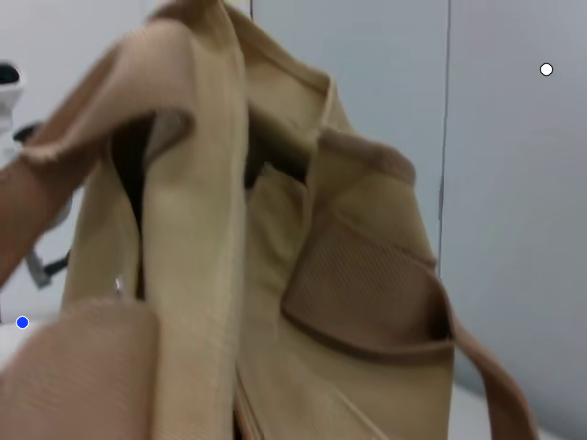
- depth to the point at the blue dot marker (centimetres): 76.8
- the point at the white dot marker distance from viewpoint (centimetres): 54.6
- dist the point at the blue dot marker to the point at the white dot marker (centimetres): 71.8
